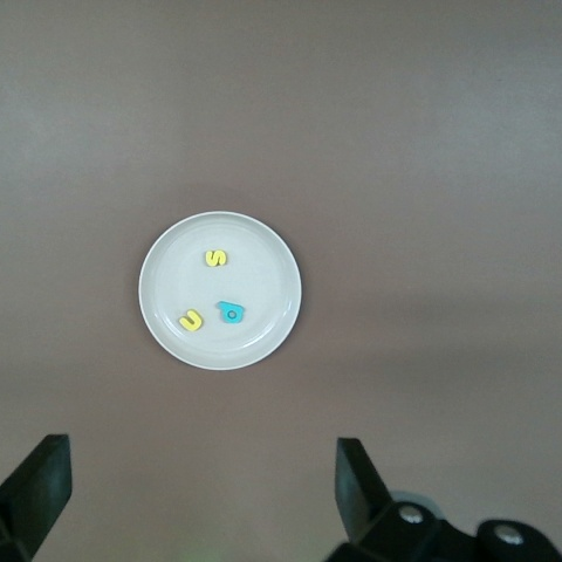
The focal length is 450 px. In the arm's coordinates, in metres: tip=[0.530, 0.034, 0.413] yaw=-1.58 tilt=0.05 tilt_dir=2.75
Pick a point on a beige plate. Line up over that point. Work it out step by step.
Beige plate: at (269, 259)
Where the gripper would land: (230, 278)
Error right in the picture ~ 0.048 m
Error up in the picture ~ 0.024 m
Picture right, in the arm's axes = (cos(yaw), sin(yaw)) = (cos(-1.58), sin(-1.58)) = (-0.009, -1.000)
Picture up, in the arm's axes = (-sin(yaw), cos(yaw)) = (1.000, -0.009)
Move = error right * picture right + error up * picture up = 0.048 * (-0.009, -1.000) + 0.024 * (1.000, -0.009) = (0.024, -0.048) m
Target = tip + move = (0.530, 0.034) + (0.024, -0.048) = (0.554, -0.014) m
Distance to move = sqrt(0.024**2 + (-0.048)**2) = 0.054 m
Lined up before the move (within 0.02 m)? 0.054 >= 0.02, so no
